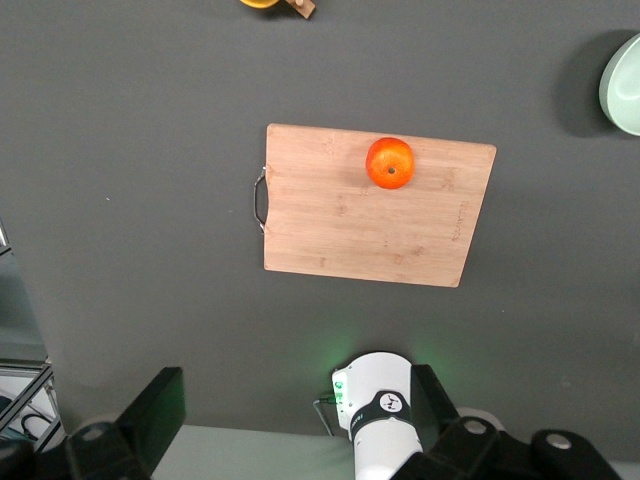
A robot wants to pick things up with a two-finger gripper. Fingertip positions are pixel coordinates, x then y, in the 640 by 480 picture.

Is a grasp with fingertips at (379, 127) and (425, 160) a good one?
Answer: No

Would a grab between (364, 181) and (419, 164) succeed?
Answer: Yes

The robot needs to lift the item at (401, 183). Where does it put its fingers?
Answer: [[361, 175], [418, 149]]

